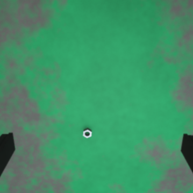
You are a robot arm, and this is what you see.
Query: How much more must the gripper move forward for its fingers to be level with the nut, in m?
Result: 0.114 meters
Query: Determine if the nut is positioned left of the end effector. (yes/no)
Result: yes
